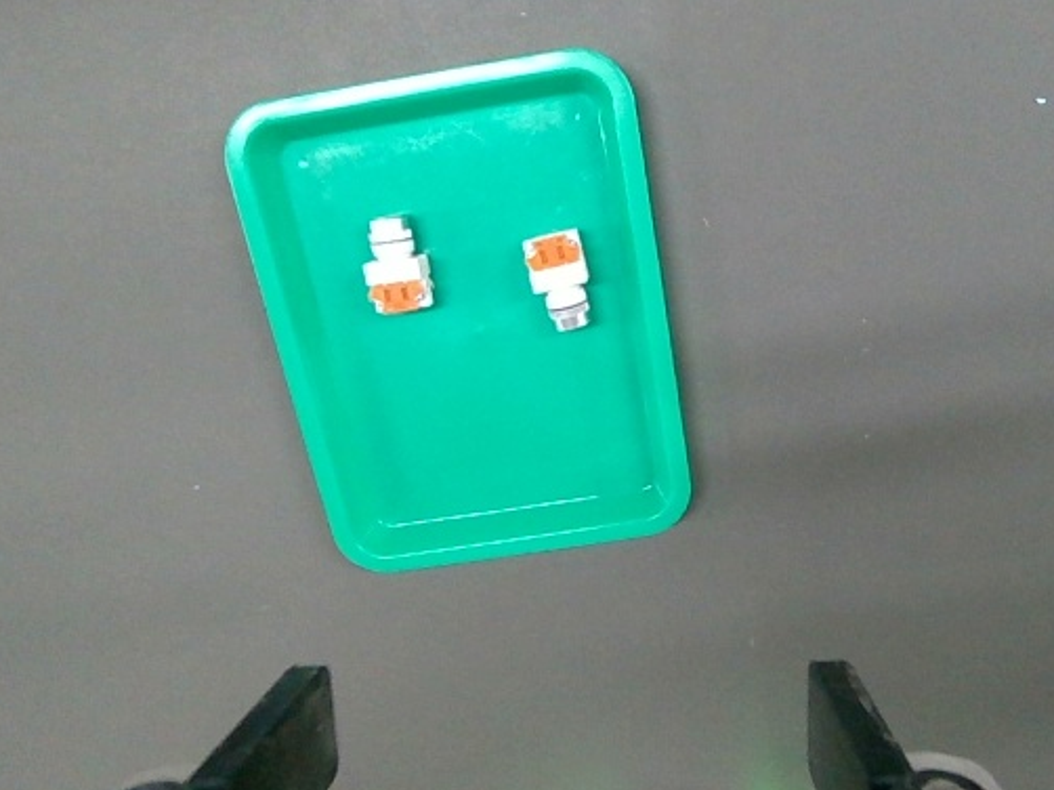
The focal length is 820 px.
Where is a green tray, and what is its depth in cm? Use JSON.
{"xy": [473, 431], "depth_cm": 59.6}
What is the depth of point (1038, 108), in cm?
52.9
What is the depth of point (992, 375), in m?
0.582
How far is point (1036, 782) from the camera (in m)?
0.685
